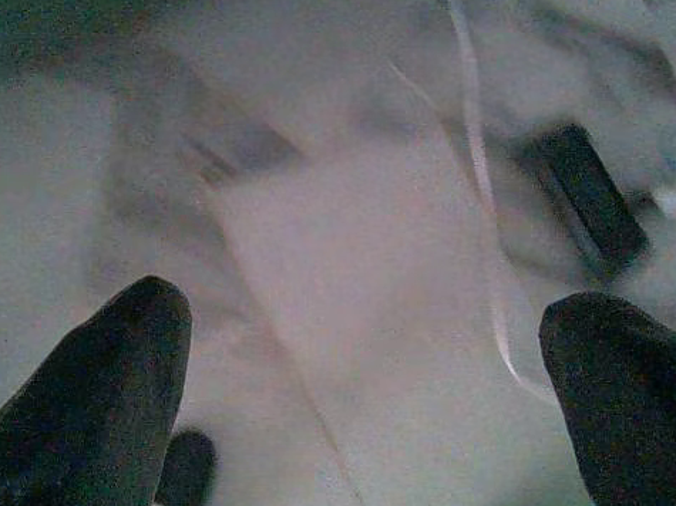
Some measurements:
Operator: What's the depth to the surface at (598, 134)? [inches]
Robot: ~29.7 in
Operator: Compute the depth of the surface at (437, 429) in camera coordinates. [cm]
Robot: ~66.1 cm
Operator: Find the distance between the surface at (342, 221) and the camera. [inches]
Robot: ~26.7 in
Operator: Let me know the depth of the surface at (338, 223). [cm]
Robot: ~67.6 cm
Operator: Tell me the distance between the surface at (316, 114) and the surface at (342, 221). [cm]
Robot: ~13.0 cm
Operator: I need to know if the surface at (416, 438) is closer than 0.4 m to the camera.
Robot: no
